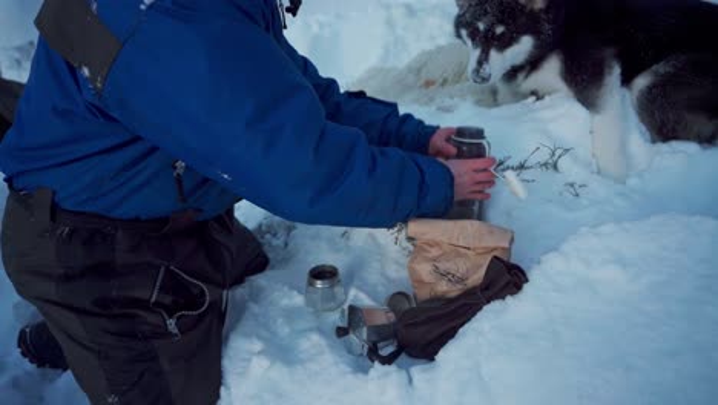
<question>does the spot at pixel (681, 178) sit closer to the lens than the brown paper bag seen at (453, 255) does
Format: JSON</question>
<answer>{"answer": false}</answer>
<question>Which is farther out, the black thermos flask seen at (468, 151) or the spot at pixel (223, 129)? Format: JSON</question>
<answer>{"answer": "black thermos flask seen at (468, 151)"}</answer>
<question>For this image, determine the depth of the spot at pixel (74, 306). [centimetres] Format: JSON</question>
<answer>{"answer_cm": 166.4}</answer>
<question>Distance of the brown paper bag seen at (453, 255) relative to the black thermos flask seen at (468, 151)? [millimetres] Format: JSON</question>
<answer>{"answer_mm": 262}</answer>
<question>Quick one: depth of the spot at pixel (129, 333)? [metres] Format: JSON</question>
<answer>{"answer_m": 1.660}</answer>
